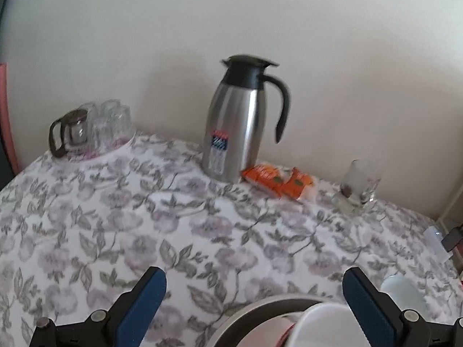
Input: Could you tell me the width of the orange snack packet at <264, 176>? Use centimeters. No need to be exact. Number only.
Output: 8
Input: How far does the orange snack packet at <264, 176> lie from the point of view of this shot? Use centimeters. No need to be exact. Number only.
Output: 48
